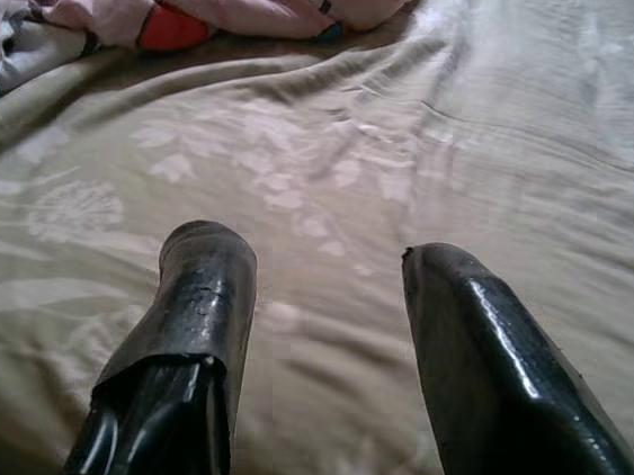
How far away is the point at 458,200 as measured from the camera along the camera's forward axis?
341 millimetres

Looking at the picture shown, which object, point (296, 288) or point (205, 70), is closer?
point (296, 288)

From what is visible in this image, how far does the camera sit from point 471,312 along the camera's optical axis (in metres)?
0.07

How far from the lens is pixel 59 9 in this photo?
34.7cm

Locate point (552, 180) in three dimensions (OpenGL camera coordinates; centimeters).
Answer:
(19.6, 4.7, -37.7)

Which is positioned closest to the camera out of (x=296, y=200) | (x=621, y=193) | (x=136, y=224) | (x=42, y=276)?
(x=42, y=276)

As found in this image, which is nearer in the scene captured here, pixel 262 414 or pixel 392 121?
pixel 262 414

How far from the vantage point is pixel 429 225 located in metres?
0.32

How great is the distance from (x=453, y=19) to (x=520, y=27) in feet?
0.32

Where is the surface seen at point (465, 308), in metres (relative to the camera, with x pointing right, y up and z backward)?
(0.023, -0.011, -0.070)

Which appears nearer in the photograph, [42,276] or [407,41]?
[42,276]

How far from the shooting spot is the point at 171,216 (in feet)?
0.94

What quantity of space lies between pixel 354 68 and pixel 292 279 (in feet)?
0.88

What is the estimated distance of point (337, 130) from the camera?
0.38 metres

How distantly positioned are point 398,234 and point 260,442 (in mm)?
160

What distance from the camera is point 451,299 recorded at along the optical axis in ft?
0.24

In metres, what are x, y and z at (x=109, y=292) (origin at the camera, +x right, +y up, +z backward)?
(-0.115, -0.030, -0.244)

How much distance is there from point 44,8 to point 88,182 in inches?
6.40

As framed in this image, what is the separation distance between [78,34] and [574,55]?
0.54 meters

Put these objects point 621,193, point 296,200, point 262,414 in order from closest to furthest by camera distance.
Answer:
point 262,414 → point 296,200 → point 621,193

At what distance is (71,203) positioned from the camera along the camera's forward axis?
285 mm

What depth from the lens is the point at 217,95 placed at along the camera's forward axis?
0.39m

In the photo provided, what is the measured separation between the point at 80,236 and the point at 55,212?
0.03 m
